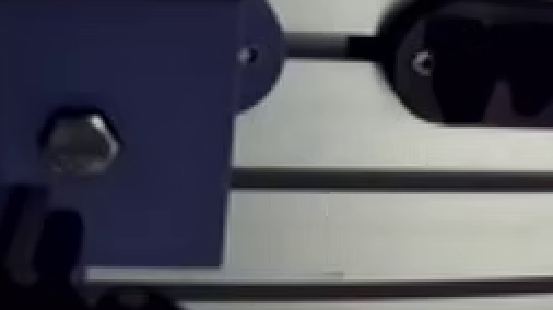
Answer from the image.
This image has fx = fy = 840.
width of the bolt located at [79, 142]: 0.7 inches
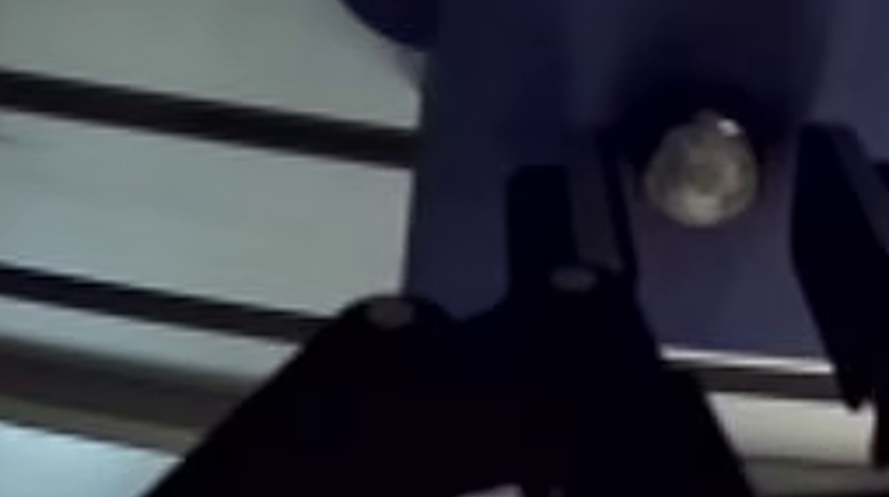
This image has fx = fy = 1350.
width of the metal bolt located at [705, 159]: 0.6 inches
